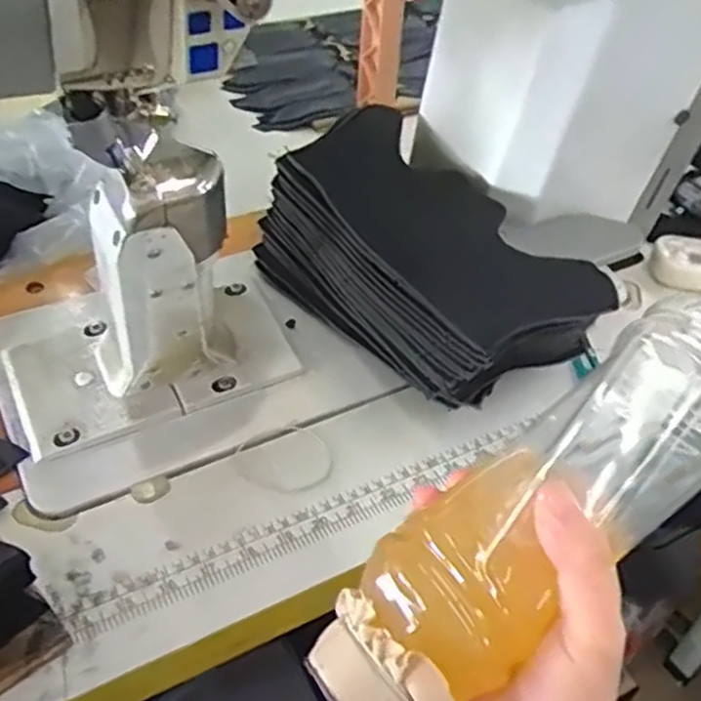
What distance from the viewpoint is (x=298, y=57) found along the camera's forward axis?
101.5 centimetres

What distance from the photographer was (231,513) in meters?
0.49

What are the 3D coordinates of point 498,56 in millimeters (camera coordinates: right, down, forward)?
(98, -194, 494)

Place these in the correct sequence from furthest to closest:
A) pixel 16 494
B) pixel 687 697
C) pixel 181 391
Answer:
1. pixel 687 697
2. pixel 181 391
3. pixel 16 494

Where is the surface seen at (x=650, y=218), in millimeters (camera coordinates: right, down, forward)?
(263, -116, 657)

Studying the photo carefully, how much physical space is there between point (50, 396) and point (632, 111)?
0.46m

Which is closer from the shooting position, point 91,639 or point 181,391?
point 91,639

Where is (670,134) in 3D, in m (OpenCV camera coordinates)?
(0.244, -0.165, 0.571)

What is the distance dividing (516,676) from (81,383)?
369mm

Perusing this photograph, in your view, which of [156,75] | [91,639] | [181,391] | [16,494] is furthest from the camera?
[181,391]

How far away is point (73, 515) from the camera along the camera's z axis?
48.0 centimetres

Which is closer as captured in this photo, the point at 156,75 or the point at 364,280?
the point at 156,75

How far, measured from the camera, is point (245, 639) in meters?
0.45

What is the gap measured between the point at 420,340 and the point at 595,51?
210 millimetres

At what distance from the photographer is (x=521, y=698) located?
26.8 centimetres

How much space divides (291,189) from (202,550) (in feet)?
0.86

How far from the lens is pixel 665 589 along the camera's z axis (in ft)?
3.06

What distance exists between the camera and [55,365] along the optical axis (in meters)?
0.53

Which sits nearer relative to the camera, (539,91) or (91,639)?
(91,639)

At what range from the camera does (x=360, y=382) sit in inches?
22.34

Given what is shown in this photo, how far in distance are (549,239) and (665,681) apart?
3.161 feet

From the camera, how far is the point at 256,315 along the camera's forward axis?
0.59 meters

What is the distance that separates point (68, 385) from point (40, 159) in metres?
0.20
